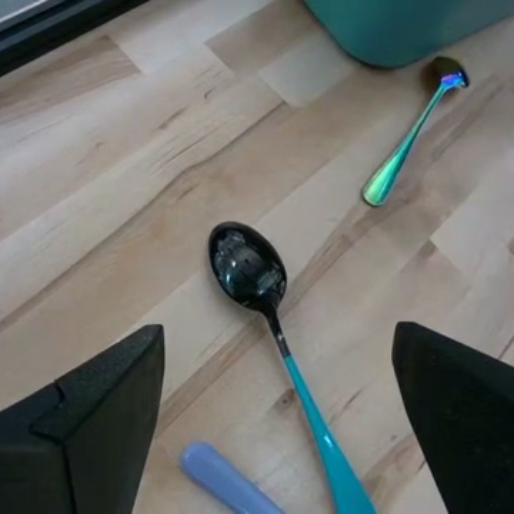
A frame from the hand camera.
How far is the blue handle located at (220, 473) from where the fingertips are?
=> 16.3 cm.
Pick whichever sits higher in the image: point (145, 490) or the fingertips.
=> The fingertips.
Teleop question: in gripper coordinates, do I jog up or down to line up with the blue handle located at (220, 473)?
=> Down.
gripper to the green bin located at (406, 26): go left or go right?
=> Right.
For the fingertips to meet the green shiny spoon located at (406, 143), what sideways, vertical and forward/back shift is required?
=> 11.2 cm right, 2.1 cm up and 25.2 cm forward.
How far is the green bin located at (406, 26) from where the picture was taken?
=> 33.7 cm.
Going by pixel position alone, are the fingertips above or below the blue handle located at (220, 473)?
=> Above.
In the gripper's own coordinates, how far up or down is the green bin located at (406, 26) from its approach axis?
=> 10.2 cm up.
